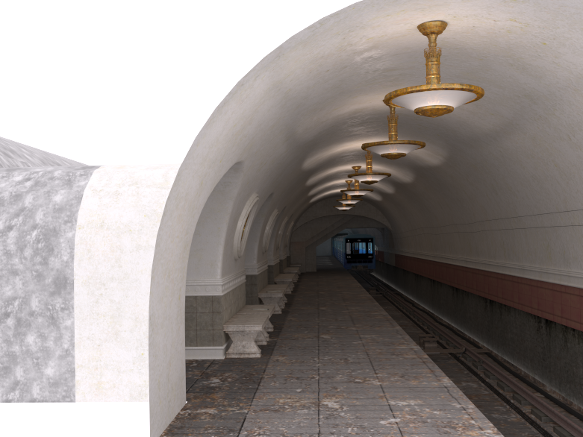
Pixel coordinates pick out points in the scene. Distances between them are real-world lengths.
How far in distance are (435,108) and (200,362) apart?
527 cm

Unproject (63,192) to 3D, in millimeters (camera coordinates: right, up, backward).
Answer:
(-2740, 309, -7900)

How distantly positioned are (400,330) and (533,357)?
8.89ft

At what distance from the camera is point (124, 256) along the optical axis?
24.6 ft

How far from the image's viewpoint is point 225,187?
9.59 m

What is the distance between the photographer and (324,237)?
37064mm

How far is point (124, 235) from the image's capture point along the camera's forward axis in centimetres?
754

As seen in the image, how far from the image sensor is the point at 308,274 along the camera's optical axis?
3446 cm

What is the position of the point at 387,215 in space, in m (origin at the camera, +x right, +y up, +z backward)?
(4.79, 0.13, -33.06)

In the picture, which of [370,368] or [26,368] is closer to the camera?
[26,368]

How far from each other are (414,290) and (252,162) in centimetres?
2078

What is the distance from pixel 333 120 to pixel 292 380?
4.78 meters

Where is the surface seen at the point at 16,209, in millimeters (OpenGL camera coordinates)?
(-3251, 101, -7760)

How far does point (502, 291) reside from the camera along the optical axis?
48.8 ft

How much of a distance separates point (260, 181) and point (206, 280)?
7.54 ft

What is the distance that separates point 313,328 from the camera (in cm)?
1337

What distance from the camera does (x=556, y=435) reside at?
9353mm

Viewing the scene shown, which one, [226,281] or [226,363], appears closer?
[226,363]

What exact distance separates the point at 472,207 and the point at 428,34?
9825 mm

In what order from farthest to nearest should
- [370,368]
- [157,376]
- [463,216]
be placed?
[463,216]
[370,368]
[157,376]

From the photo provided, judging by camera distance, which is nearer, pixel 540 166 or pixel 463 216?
pixel 540 166

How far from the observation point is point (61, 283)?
7.49 meters

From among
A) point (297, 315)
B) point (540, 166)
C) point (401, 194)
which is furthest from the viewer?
point (401, 194)
